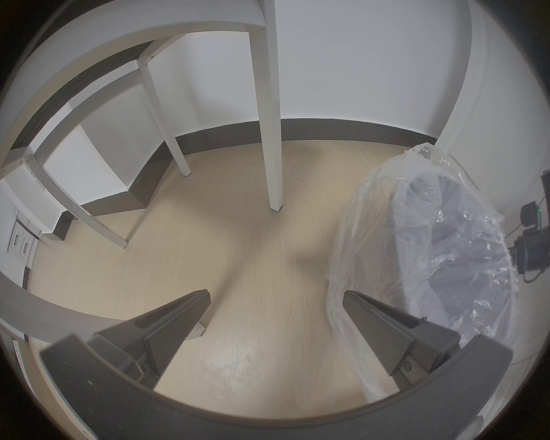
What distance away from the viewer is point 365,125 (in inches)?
19.71

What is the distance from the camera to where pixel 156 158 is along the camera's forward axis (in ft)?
1.49

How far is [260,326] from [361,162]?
598 millimetres

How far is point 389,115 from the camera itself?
0.45 m

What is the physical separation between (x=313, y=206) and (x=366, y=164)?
30.4cm

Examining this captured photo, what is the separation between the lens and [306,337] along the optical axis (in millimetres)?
227

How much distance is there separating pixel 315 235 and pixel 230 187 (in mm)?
288

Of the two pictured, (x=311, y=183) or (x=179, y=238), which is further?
(x=311, y=183)

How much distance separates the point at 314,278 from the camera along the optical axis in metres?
0.29

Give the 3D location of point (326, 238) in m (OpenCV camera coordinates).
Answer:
(0.121, 0.042, 0.335)

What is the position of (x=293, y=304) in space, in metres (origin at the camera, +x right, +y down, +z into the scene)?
(0.035, 0.163, 0.264)

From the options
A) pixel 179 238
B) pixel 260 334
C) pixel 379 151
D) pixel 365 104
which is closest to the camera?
pixel 260 334

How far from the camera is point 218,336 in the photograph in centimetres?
23.2

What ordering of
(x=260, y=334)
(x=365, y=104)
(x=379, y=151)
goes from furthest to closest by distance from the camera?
1. (x=379, y=151)
2. (x=365, y=104)
3. (x=260, y=334)

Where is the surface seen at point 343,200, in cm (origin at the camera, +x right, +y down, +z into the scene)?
(19.1, -5.5, 39.3)

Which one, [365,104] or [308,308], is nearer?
[308,308]

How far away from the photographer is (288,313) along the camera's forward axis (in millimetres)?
255

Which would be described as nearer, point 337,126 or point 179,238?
point 179,238

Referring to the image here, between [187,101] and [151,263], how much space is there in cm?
54.6

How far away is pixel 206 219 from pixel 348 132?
642 mm

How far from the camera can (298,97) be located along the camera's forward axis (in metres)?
0.43

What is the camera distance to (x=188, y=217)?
15.21 inches

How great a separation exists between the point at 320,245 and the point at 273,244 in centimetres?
10.9
